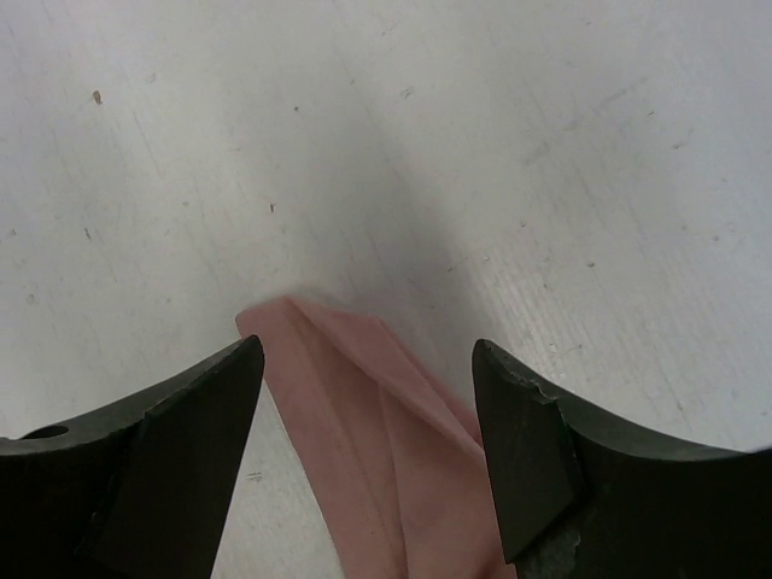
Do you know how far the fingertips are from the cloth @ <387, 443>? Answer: I estimate 82 mm.
